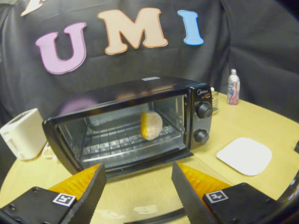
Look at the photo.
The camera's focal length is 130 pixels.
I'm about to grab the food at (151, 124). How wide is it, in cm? My estimate is 4.6 cm.
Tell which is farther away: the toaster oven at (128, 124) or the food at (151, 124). The toaster oven is deeper.
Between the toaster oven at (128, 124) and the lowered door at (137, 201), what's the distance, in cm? It's about 25.3 cm.
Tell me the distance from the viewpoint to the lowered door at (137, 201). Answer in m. Around 0.209 m.
